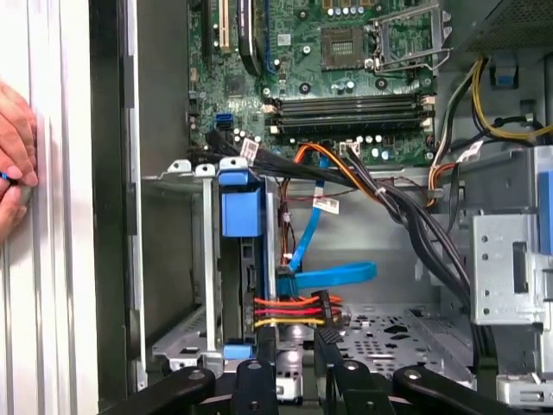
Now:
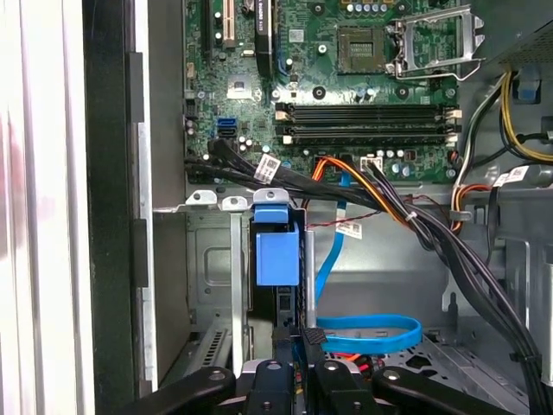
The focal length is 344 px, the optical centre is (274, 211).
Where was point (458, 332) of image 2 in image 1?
[441, 307]
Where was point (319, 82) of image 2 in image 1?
[305, 79]
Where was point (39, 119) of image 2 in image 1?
[73, 122]
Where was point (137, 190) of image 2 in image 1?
[129, 160]
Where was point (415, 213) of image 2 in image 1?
[384, 189]
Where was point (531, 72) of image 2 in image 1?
[507, 59]
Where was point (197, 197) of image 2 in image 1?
[176, 166]
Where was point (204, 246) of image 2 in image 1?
hidden
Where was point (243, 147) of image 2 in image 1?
[237, 138]
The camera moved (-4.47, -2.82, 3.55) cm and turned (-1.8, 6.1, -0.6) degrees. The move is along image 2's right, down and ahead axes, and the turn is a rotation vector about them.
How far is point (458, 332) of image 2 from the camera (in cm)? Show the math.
In image 1: (441, 307)
Lens distortion: small
Corrected for the turn = (441, 307) rotated by (1.8, -6.1, 0.6) degrees = (396, 293)
Shift in x = 396 - 458 = -62 px
Pixels from centre = 396 - 274 = 122 px
Depth = (focal length * move right - pixels from centre * move ahead) / shift = (344 * (-4.47) - 122 * 3.55) / (-62) = (-1537.68 - 433.1) / (-62) = -1970.78 / (-62) = 31.8 cm
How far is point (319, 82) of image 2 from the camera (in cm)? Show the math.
In image 1: (305, 79)
Lens distortion: small
Corrected for the turn = (305, 79) rotated by (1.8, -6.1, 0.6) degrees = (270, 67)
Shift in x = 270 - 319 = -49 px
Pixels from centre = 270 - 274 = -4 px
Depth = (focal length * move right - pixels from centre * move ahead) / shift = (344 * (-4.47) - (-4) * 3.55) / (-49) = (-1537.68 - (-14.2)) / (-49) = -1523.48 / (-49) = 31.1 cm
